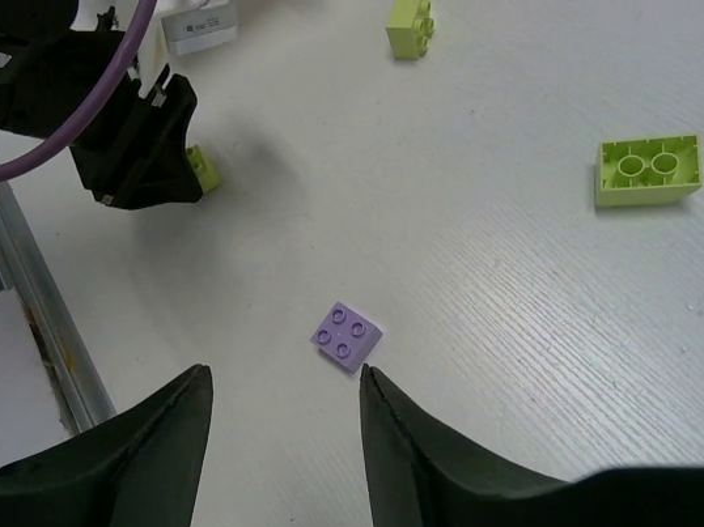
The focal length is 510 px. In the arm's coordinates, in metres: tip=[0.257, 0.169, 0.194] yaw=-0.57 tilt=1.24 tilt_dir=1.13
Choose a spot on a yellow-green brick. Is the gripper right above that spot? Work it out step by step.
Yellow-green brick: at (408, 22)
Spot straight below the gripper: (401, 441)
Offset right in the picture ≈ 0.028 m
Offset up in the picture ≈ 0.279 m
Picture right, in the arm's axes = (cos(yaw), sin(yaw)) = (cos(-0.57), sin(-0.57)) = (0.842, -0.540)
Picture up, in the arm's axes = (-sin(yaw), cos(yaw)) = (0.540, 0.842)
Move = offset right × picture right + offset up × picture up = 0.028 × (0.842, -0.540) + 0.279 × (0.540, 0.842) = (0.174, 0.220) m
New position = tip + move = (0.257, 0.169) + (0.174, 0.220) = (0.431, 0.389) m
Length of the move = √(0.174² + 0.220²) = 0.280 m
Lined up (within 0.02 m)? 0.280 ≥ 0.02, so no
